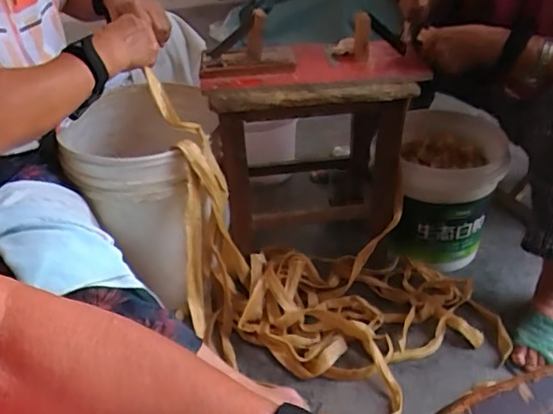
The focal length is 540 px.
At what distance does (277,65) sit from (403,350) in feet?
1.808

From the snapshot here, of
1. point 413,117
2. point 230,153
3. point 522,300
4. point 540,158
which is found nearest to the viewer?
point 540,158

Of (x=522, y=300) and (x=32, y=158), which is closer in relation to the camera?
(x=32, y=158)

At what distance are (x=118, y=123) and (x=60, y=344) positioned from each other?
921mm

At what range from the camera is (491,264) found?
119.5 cm

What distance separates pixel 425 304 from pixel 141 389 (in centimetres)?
89.2

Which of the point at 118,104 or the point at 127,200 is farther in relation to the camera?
the point at 118,104

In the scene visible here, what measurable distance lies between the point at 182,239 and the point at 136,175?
13.9cm

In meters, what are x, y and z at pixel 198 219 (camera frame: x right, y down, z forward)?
(-0.131, 0.021, 0.904)

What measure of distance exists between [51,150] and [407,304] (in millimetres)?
705

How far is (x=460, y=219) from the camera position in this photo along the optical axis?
3.469 feet

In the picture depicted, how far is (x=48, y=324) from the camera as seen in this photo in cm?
25.3

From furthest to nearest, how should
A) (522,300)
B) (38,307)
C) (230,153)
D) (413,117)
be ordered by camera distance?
(413,117) > (522,300) > (230,153) > (38,307)

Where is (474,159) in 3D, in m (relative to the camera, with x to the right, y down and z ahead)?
(0.467, -0.111, 1.266)

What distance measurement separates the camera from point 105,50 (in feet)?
2.573

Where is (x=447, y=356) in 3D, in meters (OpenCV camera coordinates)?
(0.306, 0.269, 0.964)

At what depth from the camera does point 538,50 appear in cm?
83.1

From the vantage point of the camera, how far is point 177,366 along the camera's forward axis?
10.19 inches

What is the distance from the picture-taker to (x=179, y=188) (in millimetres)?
890

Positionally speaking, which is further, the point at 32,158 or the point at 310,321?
the point at 310,321

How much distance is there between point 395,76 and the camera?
0.916m

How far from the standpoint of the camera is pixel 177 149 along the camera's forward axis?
0.846 metres

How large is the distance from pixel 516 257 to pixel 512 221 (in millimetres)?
189
